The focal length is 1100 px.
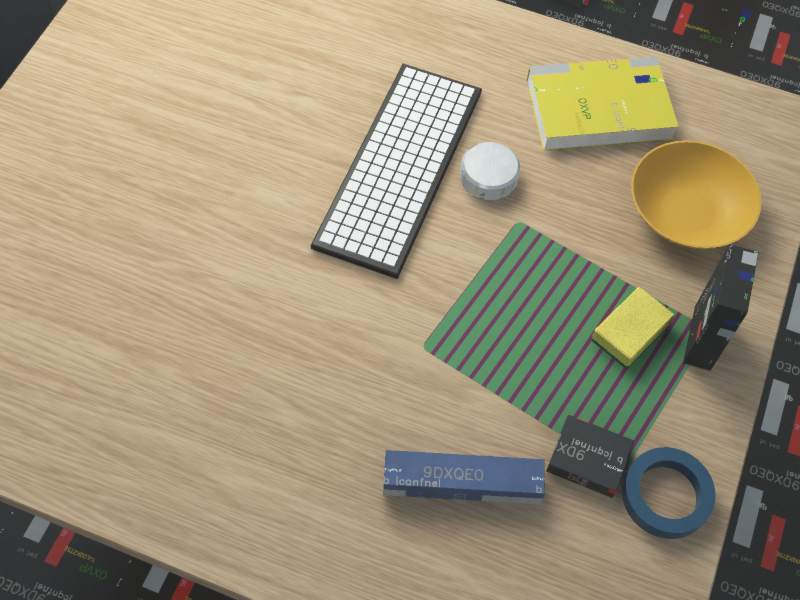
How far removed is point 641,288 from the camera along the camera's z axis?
1500mm

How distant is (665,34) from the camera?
9.295 ft

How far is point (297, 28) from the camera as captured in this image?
1.748 metres

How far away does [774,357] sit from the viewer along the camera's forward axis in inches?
93.91

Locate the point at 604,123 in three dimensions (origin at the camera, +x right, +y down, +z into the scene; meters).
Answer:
(0.302, -0.261, 1.634)

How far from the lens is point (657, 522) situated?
1.345m

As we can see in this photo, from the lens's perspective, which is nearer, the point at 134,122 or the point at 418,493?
the point at 418,493

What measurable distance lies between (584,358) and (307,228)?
42.7 centimetres

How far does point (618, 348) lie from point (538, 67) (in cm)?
48.3

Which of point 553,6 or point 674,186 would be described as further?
point 553,6

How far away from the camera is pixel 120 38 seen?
172.5 centimetres

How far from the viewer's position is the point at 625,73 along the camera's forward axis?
1683mm

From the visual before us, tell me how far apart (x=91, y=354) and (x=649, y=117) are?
0.870 meters

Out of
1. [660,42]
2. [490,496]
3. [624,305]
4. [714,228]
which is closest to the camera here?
[490,496]

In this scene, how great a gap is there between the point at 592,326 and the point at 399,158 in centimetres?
37.3

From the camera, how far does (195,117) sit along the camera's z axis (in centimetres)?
165.4

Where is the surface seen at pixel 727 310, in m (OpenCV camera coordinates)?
(0.398, 0.013, 1.342)
